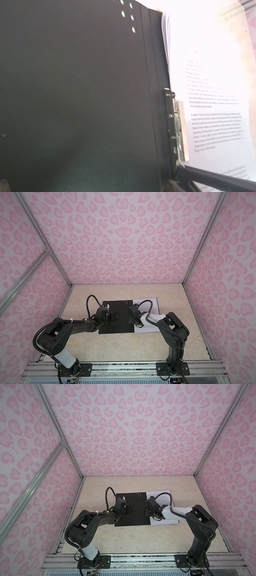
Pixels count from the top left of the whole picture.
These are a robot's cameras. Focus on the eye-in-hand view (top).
The distance between the lens and the metal spine clip located at (179,129) is 22.3 cm.
Measured from the camera, the closer of the top sheet located at (212,117) and the surface at (159,35) is the surface at (159,35).
The extra depth of the surface at (231,100) over the surface at (134,183) is 22.9 cm.
Seen from the camera, the surface at (234,136) lies at a depth of 36.0 cm.
Comparing the surface at (183,182) with the surface at (63,143), the object at greater depth is the surface at (183,182).
The camera is separated from the surface at (192,190) by 20.0 cm.
The actual distance between the top sheet located at (212,117) and the metal spine clip located at (179,129) is close to 10.8 cm.
